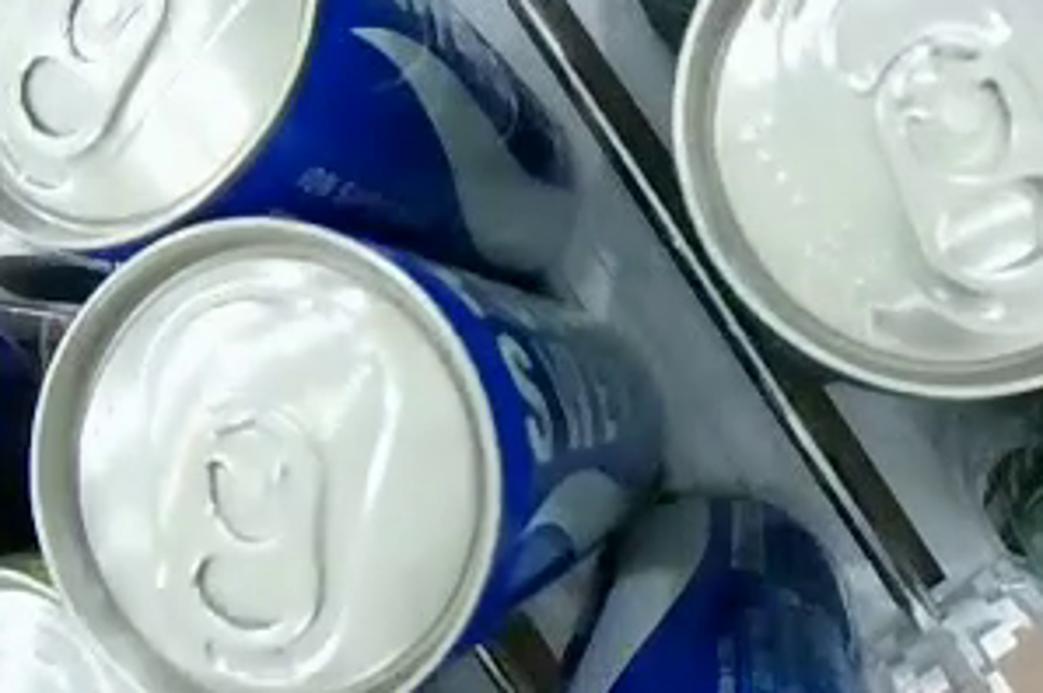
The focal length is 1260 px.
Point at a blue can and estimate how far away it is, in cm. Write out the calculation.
Pixel: (327, 446)
Endpoints: (157, 247), (485, 640)
Apparent size = √((485 − 157)² + (640 − 247)²) = 512 px
Real size ≈ 5.0 cm
Distance = focal length × real size ÷ apparent size = 1260 × 5.0 ÷ 512 = 12.3 cm
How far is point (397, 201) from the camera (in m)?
0.149
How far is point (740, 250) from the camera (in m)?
0.116
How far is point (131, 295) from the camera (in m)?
0.115
